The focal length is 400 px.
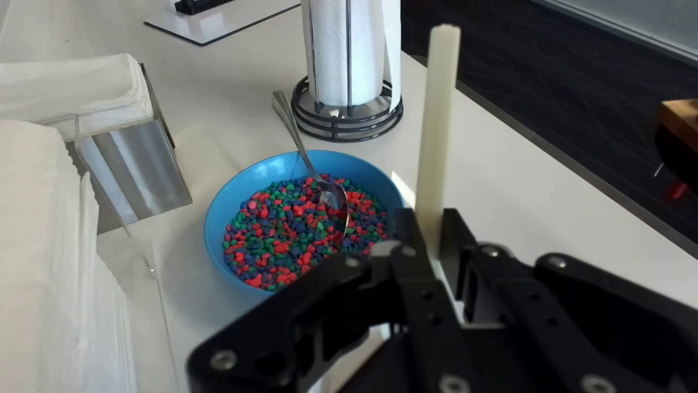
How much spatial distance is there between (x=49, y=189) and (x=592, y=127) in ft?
6.928

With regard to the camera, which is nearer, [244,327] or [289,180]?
[244,327]

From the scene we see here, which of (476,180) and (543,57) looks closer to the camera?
(476,180)

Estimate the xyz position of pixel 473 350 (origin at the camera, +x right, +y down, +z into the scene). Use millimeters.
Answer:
(26, 32, 85)

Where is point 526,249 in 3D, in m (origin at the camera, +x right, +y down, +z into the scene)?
(0.176, 0.052, 0.403)

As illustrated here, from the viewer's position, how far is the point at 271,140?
54.2cm

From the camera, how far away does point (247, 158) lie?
516 millimetres

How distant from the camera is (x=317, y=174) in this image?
400 mm

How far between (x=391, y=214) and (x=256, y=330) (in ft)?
0.952

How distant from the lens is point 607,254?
1.304ft

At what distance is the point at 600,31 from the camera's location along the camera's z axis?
2542 millimetres

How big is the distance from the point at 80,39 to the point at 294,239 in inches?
28.31

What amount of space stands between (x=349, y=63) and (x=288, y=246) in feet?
0.761

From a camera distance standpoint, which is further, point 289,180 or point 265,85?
point 265,85

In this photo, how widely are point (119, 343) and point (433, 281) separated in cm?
29.2

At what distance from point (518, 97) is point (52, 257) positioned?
2.216 metres

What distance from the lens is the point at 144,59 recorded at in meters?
0.723

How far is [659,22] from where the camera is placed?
7.268 feet

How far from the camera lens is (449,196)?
461 mm

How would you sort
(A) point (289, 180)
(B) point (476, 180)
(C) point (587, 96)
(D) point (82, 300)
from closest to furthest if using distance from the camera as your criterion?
(D) point (82, 300), (A) point (289, 180), (B) point (476, 180), (C) point (587, 96)

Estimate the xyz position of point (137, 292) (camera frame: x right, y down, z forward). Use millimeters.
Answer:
(-200, 88, 374)

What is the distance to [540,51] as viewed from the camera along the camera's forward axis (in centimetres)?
239.8

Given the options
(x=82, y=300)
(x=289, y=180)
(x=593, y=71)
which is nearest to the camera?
(x=82, y=300)
